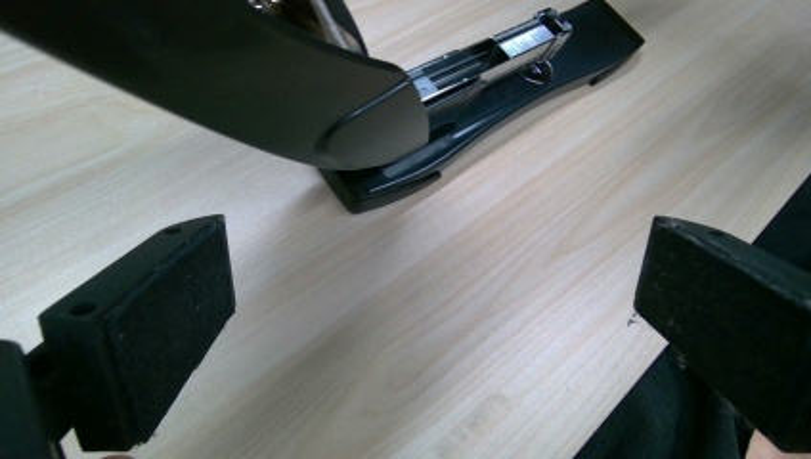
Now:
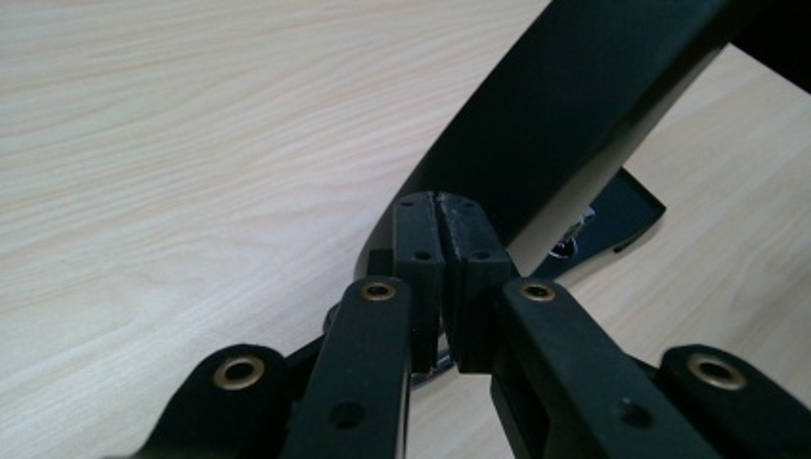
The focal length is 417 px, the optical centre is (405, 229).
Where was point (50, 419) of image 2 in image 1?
[60, 227]
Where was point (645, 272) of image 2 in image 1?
[619, 103]
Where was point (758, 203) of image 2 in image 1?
[739, 39]
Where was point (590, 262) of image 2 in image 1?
[565, 92]
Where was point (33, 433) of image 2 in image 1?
[48, 237]
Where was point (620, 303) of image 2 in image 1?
[593, 129]
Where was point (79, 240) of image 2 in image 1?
[48, 71]
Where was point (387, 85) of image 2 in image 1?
out of view
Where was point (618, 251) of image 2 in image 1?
[594, 83]
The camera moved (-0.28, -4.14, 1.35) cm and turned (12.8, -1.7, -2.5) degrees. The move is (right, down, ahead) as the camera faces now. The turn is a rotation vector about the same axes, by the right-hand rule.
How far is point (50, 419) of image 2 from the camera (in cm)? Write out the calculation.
Match in image 1: (60, 227)
Lens distortion: small
Without the rotation = (60, 227) rotated by (-12.8, 1.7, 2.5) degrees = (72, 306)
Disparity in y = 306 − 419 = -113 px
Pixels from centre = 306 − 229 = 77 px
Depth = (focal length × move down − pixels from centre × move ahead) ÷ disparity = (417 × (-4.14) − 77 × 1.35) ÷ (-113) = (-1726.38 − 103.95) ÷ (-113) = -1830.33 ÷ (-113) = 16.2 cm
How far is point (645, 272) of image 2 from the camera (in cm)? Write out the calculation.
Match in image 1: (619, 103)
Lens distortion: small
Without the rotation = (619, 103) rotated by (-12.8, 1.7, 2.5) degrees = (629, 208)
Disparity in y = 208 − 272 = -64 px
Pixels from centre = 208 − 229 = -21 px
Depth = (focal length × move down − pixels from centre × move ahead) ÷ disparity = (417 × (-4.14) − (-21) × 1.35) ÷ (-64) = (-1726.38 − (-28.35)) ÷ (-64) = -1698.03 ÷ (-64) = 26.5 cm
